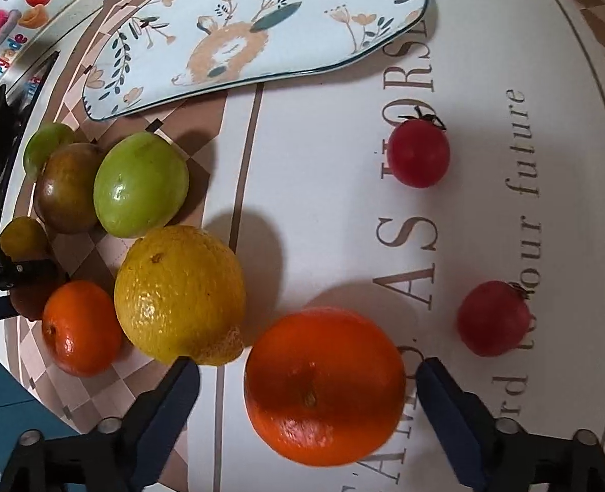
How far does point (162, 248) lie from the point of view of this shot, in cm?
11.8 centimetres
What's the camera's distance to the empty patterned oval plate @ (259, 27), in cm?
18.3 centimetres
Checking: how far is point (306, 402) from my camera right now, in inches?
3.8 inches
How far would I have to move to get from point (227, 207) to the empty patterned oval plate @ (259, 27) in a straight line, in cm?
13.5 centimetres
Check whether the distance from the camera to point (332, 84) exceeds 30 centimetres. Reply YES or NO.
NO
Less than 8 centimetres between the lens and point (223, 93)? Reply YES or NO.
NO
